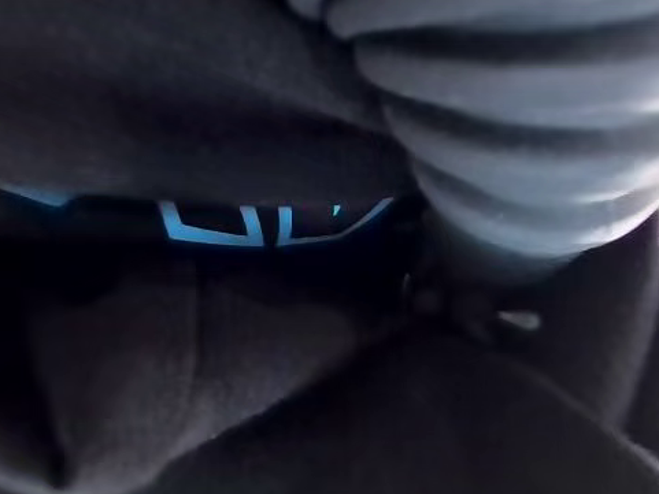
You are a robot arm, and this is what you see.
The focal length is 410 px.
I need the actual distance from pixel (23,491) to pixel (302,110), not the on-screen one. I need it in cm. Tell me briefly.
Close to 7.4 cm.
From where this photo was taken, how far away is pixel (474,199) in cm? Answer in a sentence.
Pixel (474,199) sits about 6.4 cm away.
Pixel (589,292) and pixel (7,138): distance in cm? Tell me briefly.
10.0 cm
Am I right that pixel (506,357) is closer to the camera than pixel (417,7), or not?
No
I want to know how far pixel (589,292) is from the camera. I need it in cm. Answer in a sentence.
I'd estimate 7.5 cm.
